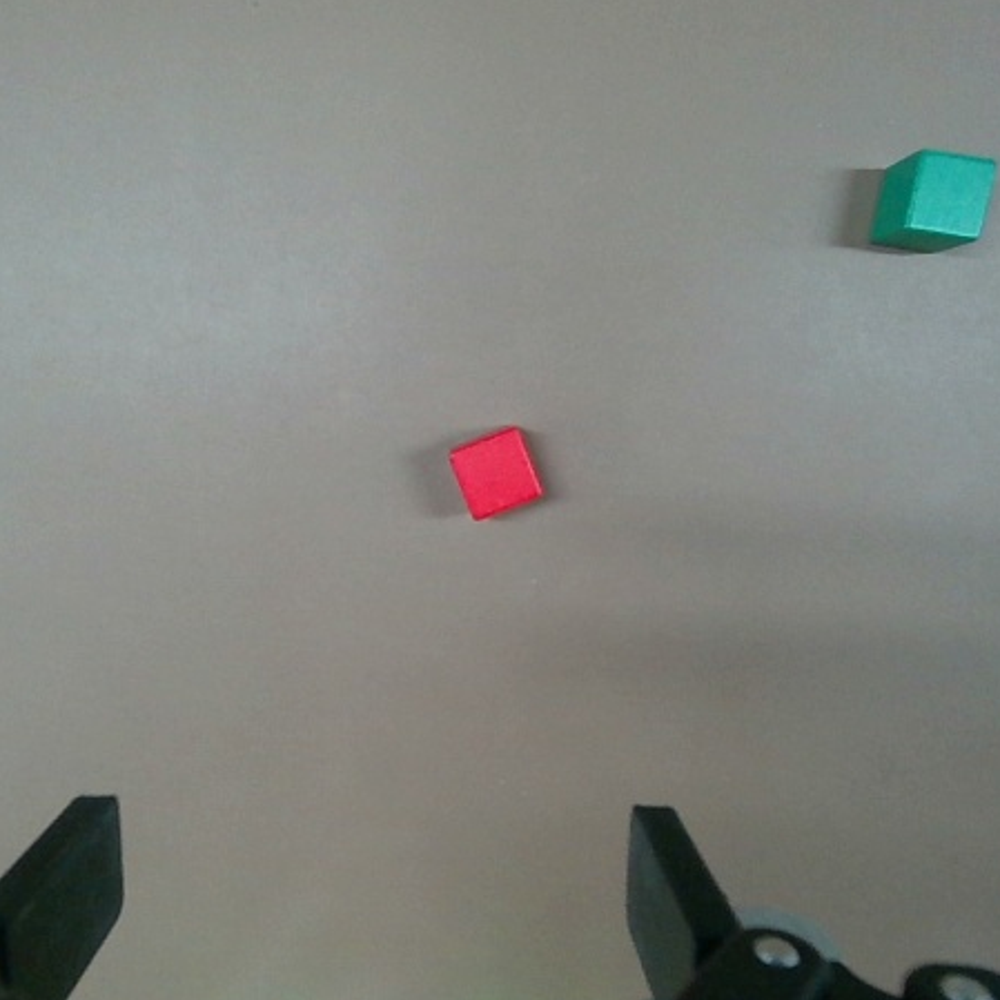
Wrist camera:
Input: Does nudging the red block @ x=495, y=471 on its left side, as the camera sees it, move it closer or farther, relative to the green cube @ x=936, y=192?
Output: closer
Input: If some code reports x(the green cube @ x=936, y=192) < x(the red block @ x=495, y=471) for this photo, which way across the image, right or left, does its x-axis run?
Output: left
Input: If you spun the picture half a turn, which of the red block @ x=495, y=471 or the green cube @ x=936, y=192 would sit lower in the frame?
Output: the green cube
